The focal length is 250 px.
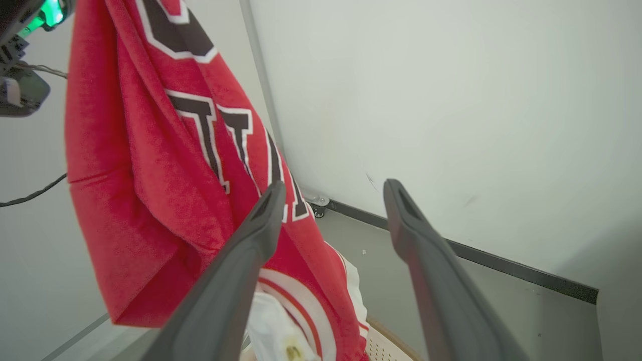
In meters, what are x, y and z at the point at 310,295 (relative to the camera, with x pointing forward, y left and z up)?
(0.135, 0.006, -0.064)

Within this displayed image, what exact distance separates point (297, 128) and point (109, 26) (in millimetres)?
711

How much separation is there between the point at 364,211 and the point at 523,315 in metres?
0.44

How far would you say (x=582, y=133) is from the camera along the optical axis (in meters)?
0.38

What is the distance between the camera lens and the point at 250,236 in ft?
0.26

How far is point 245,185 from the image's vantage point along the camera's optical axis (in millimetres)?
125

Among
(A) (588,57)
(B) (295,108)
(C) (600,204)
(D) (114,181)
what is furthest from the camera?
(B) (295,108)

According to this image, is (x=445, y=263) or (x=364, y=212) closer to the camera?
(x=445, y=263)

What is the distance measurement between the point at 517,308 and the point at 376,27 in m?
0.66

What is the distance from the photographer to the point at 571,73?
0.36 meters

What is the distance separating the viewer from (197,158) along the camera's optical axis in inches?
4.51

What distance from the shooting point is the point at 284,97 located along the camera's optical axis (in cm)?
77.6

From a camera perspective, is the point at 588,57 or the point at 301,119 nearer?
the point at 588,57

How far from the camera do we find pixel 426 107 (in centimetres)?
52.0

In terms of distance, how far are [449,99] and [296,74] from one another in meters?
0.42

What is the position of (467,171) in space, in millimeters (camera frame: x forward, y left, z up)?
(526, -313, 13)

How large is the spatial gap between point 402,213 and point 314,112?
0.67 metres

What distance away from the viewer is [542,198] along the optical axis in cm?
45.6

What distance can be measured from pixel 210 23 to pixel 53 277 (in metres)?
0.67

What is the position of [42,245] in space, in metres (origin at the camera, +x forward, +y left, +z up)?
(0.475, 0.566, -0.138)

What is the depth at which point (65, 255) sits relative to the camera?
1.669 feet

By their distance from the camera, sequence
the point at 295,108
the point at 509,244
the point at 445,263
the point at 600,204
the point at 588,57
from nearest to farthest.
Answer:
the point at 445,263 < the point at 588,57 < the point at 600,204 < the point at 509,244 < the point at 295,108

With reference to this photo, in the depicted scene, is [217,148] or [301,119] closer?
[217,148]
